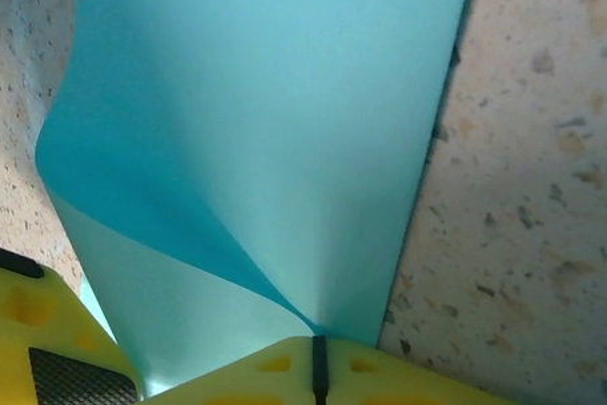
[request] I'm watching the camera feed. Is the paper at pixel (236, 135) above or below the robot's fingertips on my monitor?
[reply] Above
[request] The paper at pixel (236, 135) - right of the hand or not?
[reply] Nope
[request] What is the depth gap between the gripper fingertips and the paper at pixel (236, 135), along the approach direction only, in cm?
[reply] 1.9
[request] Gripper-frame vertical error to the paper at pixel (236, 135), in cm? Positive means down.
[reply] -3.6
